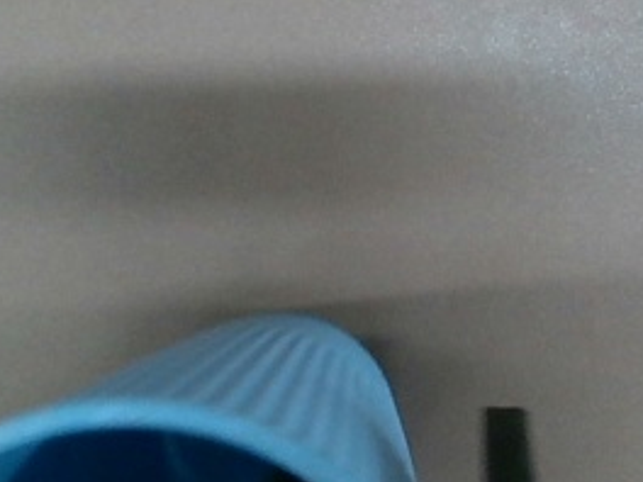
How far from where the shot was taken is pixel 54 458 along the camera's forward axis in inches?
7.49

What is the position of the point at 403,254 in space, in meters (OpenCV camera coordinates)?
(0.019, 0.003, 0.217)

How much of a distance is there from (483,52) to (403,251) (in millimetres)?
49

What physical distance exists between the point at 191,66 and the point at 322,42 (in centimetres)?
3.0

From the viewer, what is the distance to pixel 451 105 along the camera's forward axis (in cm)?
21.0

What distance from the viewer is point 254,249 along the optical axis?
221 millimetres

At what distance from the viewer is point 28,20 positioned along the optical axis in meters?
0.219

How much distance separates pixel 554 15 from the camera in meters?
0.203

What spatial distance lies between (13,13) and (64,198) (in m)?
0.043

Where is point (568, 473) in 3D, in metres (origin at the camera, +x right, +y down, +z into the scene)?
(0.058, 0.054, 0.221)

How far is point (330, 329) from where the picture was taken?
8.54 inches

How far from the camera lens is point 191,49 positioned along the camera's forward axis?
8.48 inches

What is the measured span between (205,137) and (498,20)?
0.071 m

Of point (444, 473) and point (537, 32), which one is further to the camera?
point (444, 473)

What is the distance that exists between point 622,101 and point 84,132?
4.80 inches

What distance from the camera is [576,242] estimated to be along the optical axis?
8.31 inches

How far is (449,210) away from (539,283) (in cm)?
2.7

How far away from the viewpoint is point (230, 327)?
21.4 centimetres

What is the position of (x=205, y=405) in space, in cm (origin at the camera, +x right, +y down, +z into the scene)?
(-1.6, 2.3, 14.1)
